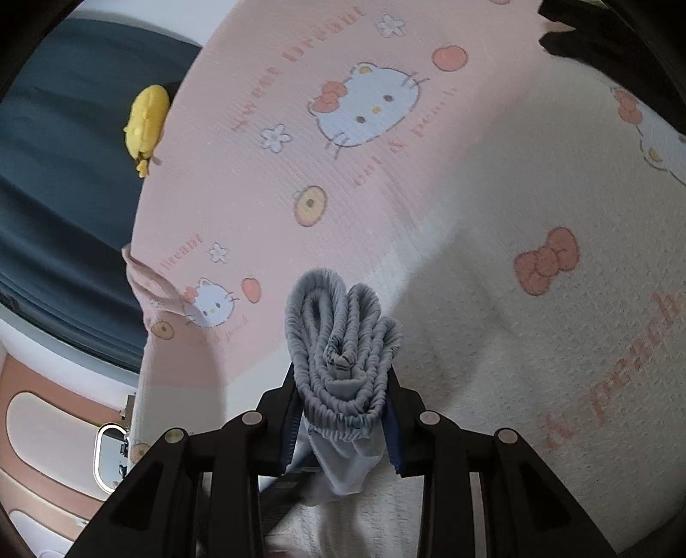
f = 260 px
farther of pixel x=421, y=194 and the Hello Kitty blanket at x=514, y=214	Pixel x=421, y=194.
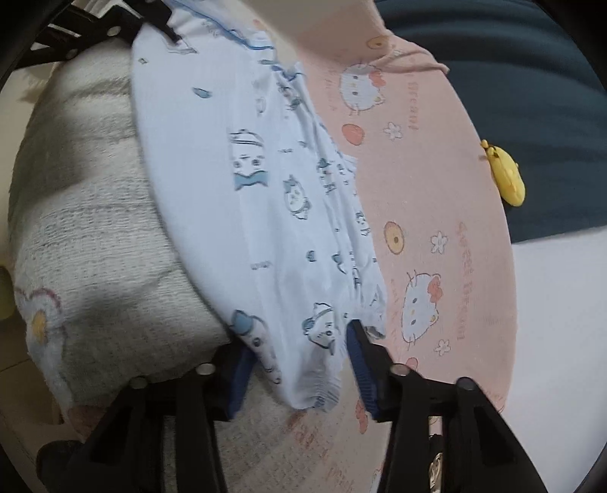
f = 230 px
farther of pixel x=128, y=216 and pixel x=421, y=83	Pixel x=421, y=83.
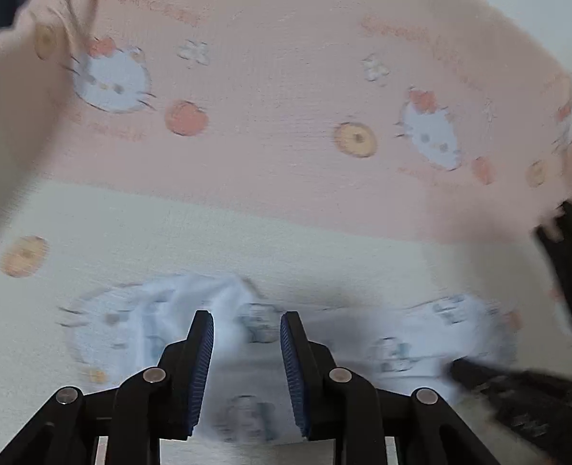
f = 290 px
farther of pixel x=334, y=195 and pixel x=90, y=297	Pixel x=334, y=195.
